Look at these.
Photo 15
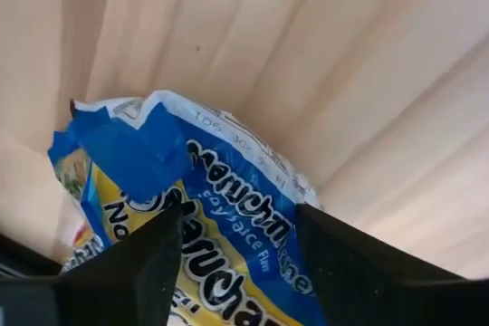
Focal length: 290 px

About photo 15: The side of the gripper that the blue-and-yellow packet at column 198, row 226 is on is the left.
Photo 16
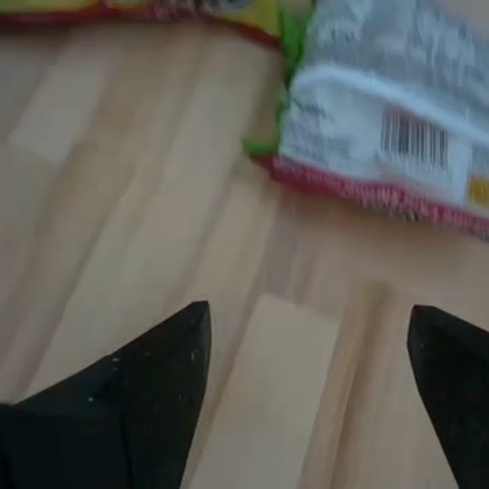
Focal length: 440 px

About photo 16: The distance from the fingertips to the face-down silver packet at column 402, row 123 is 4 in.
